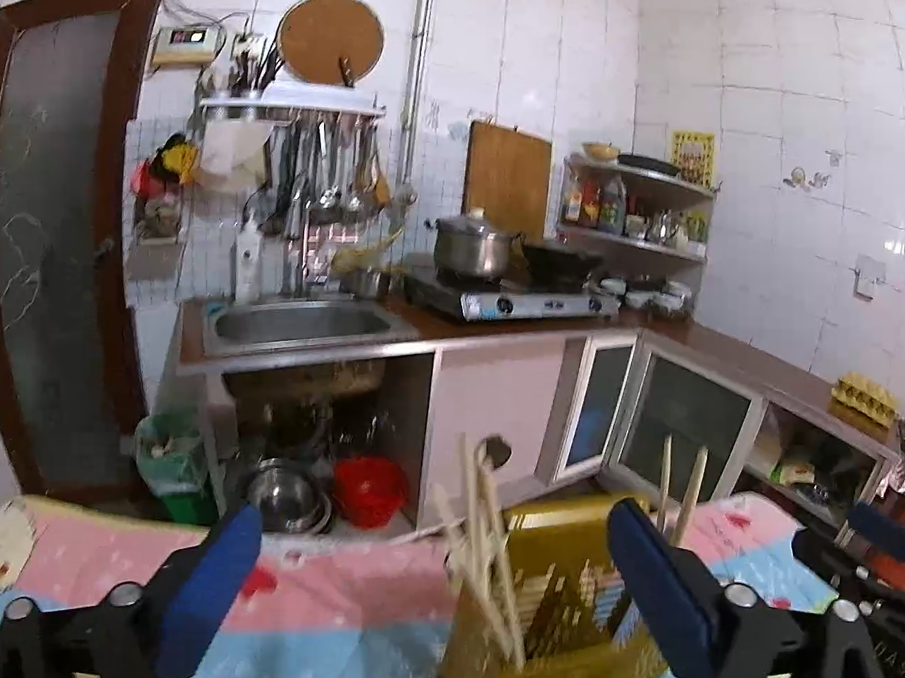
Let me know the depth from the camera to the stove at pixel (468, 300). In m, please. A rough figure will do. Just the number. 1.17
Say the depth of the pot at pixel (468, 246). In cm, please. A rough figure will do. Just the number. 124
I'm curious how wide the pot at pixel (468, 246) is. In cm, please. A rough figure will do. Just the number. 23
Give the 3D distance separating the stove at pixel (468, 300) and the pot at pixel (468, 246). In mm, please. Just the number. 193
